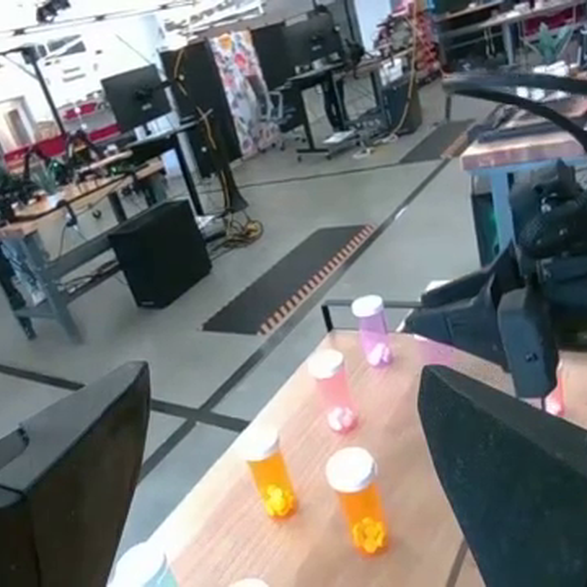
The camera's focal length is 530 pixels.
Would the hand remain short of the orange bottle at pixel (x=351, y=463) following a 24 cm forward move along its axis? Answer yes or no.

no

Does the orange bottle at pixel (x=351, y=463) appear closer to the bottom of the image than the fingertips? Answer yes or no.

Yes.

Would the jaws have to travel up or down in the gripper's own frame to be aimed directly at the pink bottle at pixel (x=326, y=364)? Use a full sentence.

For pointing at the pink bottle at pixel (x=326, y=364), the required vertical shift in the gripper's frame is down.

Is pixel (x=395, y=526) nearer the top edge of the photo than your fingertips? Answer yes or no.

No.

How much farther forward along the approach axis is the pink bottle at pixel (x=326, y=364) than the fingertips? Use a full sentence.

The pink bottle at pixel (x=326, y=364) lies ahead of the gripper tips, along the gripper axis, by 0.261 m.

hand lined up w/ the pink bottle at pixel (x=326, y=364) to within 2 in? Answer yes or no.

no

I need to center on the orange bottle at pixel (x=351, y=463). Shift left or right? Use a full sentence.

To line up with the orange bottle at pixel (x=351, y=463), the gripper must shift right.

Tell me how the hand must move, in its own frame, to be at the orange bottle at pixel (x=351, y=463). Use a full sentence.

Using the gripper's own axes, the move from the fingertips to the orange bottle at pixel (x=351, y=463) is 0.046 m to the right, 0.130 m down and 0.146 m forward.

